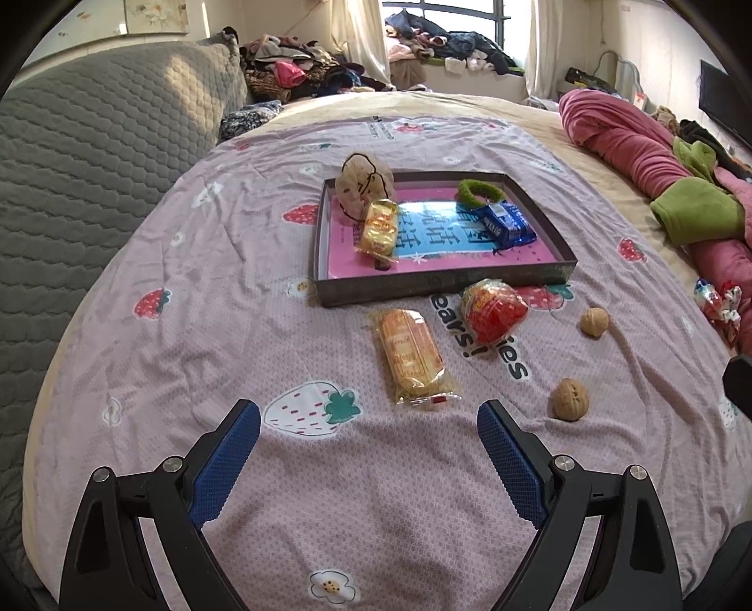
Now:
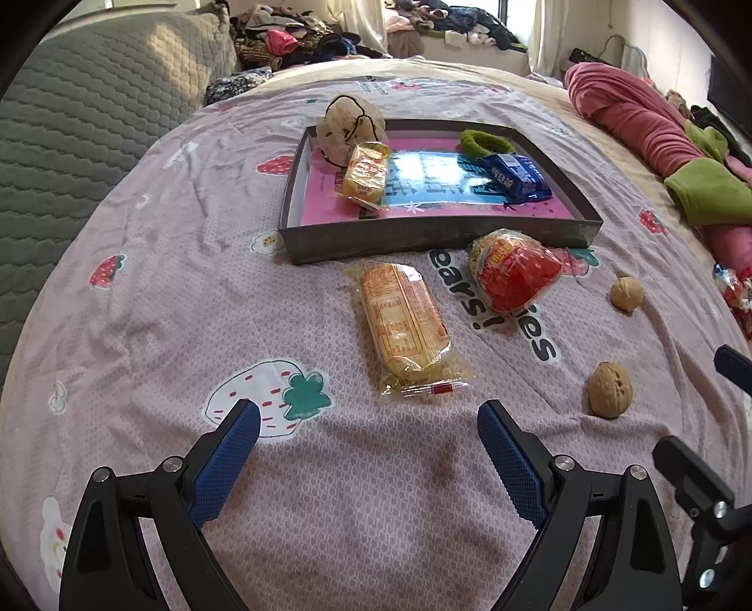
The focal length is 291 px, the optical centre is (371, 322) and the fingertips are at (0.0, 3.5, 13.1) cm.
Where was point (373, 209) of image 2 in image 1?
[386, 261]
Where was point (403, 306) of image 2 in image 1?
[411, 342]
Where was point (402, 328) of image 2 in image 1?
[410, 358]
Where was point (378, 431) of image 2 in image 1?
[395, 429]
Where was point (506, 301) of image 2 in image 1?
[487, 336]
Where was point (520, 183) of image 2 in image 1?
[507, 231]
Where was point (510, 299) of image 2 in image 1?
[490, 334]
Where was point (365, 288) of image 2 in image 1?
[383, 329]
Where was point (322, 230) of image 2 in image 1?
[348, 282]
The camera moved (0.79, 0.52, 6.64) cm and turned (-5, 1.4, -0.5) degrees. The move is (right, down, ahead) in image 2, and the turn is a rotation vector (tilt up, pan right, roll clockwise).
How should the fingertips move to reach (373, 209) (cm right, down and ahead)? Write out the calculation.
In image 1: (386, 261)
Lens distortion: too large to triangulate
Estimated depth ≈ 24.1 cm
Right of the camera ≈ 0.2 cm
Down from the camera ≈ -9.8 cm
From the fingertips = (right, down, depth) - fingertips = (0.2, -9.8, 24.1) - (0.0, 3.5, 13.1) = (0.2, -13.3, 11.0) cm
If I closed now, would that point be between the fingertips? no
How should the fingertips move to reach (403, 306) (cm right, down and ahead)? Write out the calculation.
In image 1: (411, 342)
Lens distortion: small
Without the rotation = (411, 342) rotated by (5, -1.4, 0.5) degrees = (404, 317)
Shift in y = 317 - 306 = 11 px
Pixels from centre = 317 - 322 = -5 px
Depth = (focal length * move down - pixels from centre * move ahead) / shift = (291 * 0.52 - (-5) * 6.64) / 11 = (151.32 - (-33.2)) / 11 = 184.52 / 11 = 16.8 cm
Right of the camera = (x - centre x) * depth / focal length = (403 - 371) * 16.8 / 291 = 1.8 cm
Down from the camera = (y - centre y) * depth / focal length = (306 - 322) * 16.8 / 291 = -0.9 cm
From the fingertips = (right, down, depth) - fingertips = (1.8, -0.9, 16.8) - (0.0, 3.5, 13.1) = (1.8, -4.4, 3.7) cm
If I closed now, would that point be between the fingertips? no
